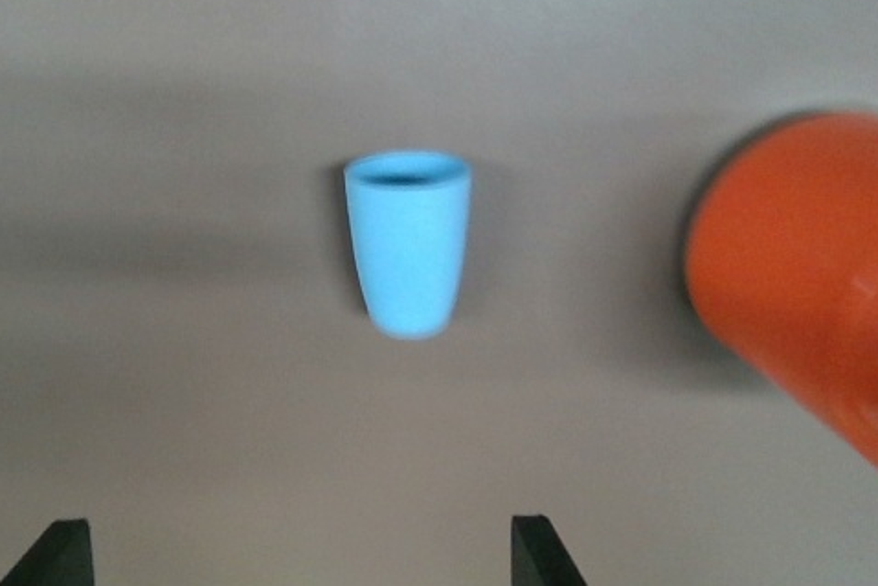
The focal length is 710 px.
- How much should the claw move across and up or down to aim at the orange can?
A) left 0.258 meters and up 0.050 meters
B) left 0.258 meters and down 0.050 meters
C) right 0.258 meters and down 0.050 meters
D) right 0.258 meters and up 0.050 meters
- D
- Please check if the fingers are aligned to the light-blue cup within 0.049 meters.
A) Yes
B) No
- B
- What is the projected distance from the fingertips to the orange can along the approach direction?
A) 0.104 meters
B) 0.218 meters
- B
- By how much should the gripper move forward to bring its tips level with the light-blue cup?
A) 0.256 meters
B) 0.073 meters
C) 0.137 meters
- A
